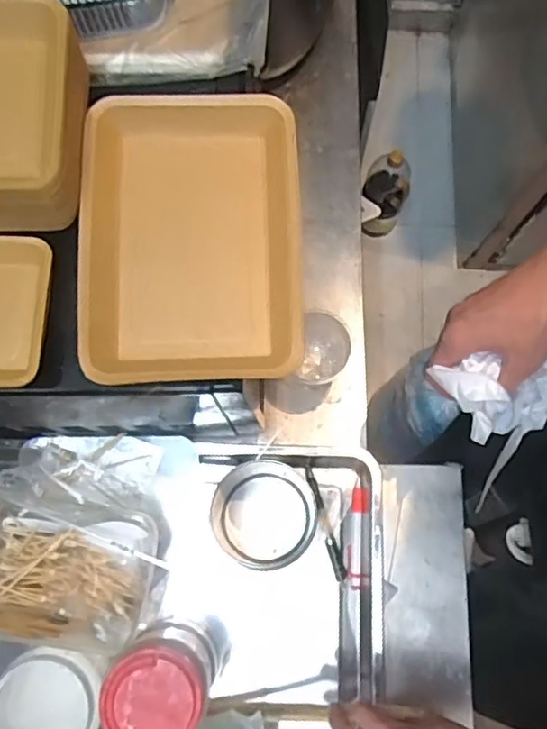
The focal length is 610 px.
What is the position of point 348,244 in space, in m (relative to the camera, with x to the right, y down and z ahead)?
(0.102, -0.161, 0.829)

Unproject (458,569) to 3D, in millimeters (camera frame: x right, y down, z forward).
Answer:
(219, 242, 698)

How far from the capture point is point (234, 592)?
861 mm

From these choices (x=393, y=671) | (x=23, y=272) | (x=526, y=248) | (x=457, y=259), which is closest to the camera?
(x=23, y=272)

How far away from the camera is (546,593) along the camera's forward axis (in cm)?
48.7

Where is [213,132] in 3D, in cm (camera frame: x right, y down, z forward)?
(-5.1, -19.9, 53.8)

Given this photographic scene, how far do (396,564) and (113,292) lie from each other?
0.451 m

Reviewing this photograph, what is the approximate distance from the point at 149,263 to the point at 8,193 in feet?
0.373

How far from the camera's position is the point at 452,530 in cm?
71.4

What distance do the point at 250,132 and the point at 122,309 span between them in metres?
0.191

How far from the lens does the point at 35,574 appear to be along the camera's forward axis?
65.0 cm

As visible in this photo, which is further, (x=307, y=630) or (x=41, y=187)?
(x=307, y=630)

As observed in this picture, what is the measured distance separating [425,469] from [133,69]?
20.73 inches

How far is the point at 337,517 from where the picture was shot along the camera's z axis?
0.709 metres

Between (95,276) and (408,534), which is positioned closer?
(95,276)

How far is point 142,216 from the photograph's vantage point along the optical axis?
52.0 centimetres

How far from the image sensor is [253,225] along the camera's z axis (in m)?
0.528

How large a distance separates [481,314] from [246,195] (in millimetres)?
224

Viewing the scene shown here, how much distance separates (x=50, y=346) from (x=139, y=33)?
292 millimetres

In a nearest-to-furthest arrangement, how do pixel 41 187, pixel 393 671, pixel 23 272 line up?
pixel 41 187, pixel 23 272, pixel 393 671

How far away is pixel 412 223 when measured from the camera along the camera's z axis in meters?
1.676

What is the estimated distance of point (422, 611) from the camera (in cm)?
67.4
